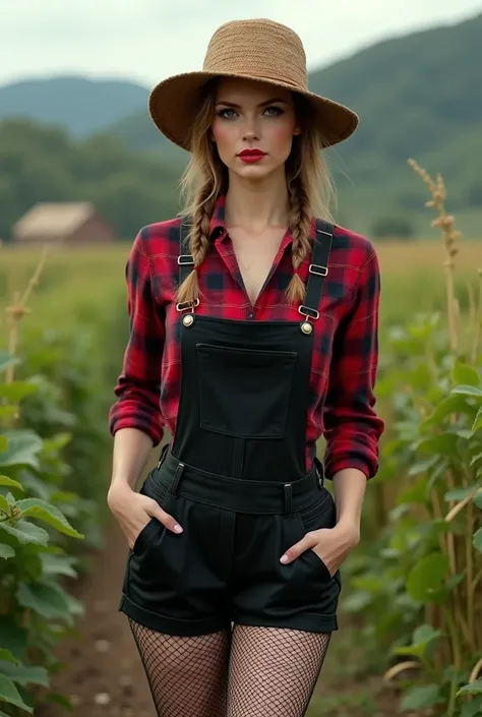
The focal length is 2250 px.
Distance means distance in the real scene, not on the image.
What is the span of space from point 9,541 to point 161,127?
110cm

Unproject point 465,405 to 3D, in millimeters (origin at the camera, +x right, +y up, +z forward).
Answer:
(604, -126, 6051)

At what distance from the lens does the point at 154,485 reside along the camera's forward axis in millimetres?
5062

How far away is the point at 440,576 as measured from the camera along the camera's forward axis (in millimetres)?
6754

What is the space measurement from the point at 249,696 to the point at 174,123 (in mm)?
1544

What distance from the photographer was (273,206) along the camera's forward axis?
17.1 ft

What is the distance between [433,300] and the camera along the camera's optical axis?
18.6 metres

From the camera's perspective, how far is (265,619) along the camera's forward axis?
472 cm

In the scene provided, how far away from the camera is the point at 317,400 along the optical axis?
4914 millimetres

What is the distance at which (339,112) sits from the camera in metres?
5.18

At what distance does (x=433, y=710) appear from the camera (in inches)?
324

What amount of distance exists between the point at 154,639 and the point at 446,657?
2504mm

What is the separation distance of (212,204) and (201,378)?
2.11 feet

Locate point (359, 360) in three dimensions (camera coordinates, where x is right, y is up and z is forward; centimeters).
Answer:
(28, 0, 526)

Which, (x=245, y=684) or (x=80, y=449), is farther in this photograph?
(x=80, y=449)

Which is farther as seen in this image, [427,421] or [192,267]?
[427,421]

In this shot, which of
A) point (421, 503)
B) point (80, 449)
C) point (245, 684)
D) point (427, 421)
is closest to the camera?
point (245, 684)

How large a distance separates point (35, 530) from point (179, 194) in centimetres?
103

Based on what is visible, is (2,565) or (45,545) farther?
(2,565)

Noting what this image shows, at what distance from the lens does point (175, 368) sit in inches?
195

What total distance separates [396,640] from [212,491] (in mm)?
5062

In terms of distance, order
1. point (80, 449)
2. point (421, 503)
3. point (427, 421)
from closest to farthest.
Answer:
point (427, 421)
point (421, 503)
point (80, 449)

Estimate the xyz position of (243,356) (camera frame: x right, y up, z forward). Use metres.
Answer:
(0.01, 0.00, 4.71)
